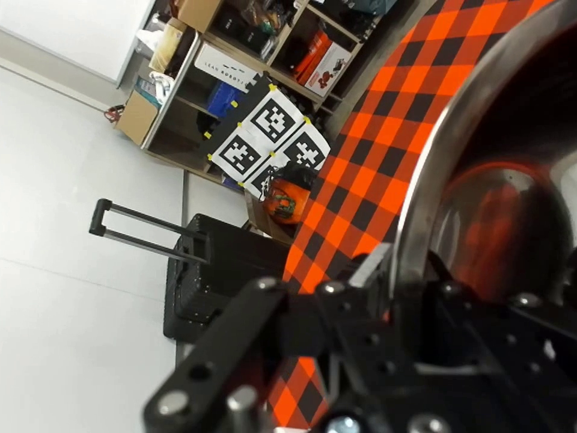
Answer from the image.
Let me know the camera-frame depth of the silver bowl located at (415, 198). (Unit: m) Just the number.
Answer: 0.128
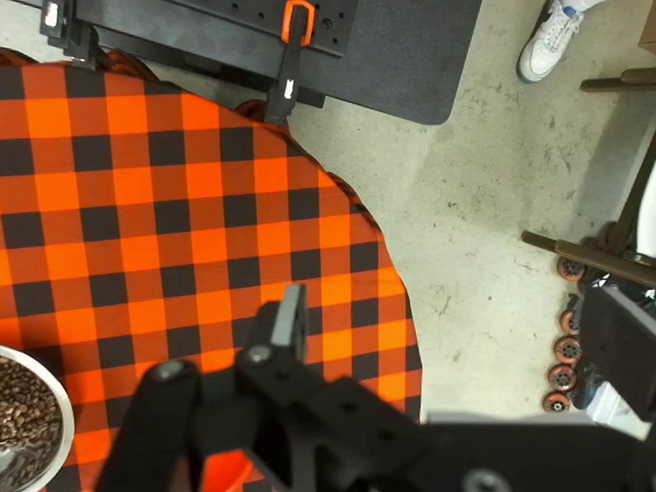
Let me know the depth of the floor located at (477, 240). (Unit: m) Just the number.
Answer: 1.558
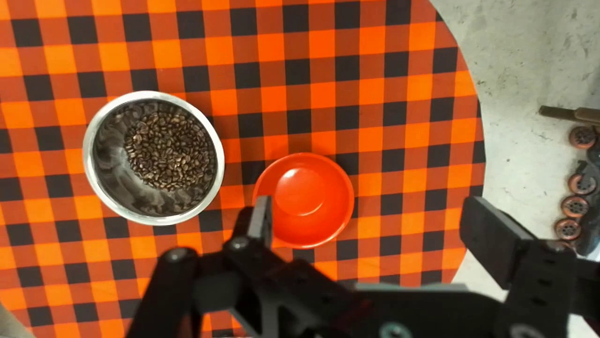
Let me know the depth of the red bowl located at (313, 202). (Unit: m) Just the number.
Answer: 0.600
